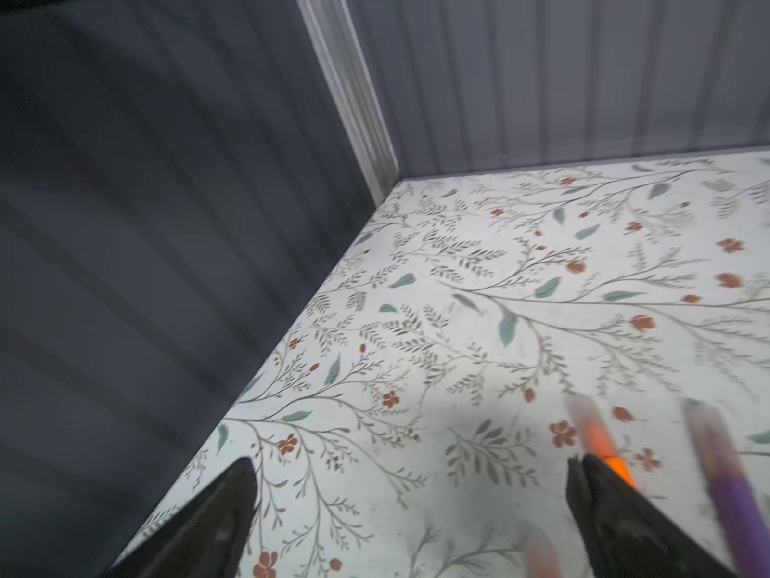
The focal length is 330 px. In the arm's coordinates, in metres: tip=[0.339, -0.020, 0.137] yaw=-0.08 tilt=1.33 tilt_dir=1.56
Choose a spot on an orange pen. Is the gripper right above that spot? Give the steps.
Orange pen: at (583, 410)
Where the gripper would land: (479, 573)
Gap right in the image ~ 0.081 m
Gap up in the image ~ 0.071 m
Image right, in the arm's axes = (cos(yaw), sin(yaw)) = (cos(-0.08), sin(-0.08)) = (0.997, -0.080)
Image up, in the arm's axes = (-sin(yaw), cos(yaw)) = (0.080, 0.997)
Move = gap right * image right + gap up * image up = 0.081 * (0.997, -0.080) + 0.071 * (0.080, 0.997) = (0.086, 0.064) m
Goal = tip + move = (0.339, -0.020) + (0.086, 0.064) = (0.425, 0.044) m
Length of the move = sqrt(0.086**2 + 0.064**2) = 0.107 m
Lined up (within 0.02 m)? 0.107 >= 0.02, so no
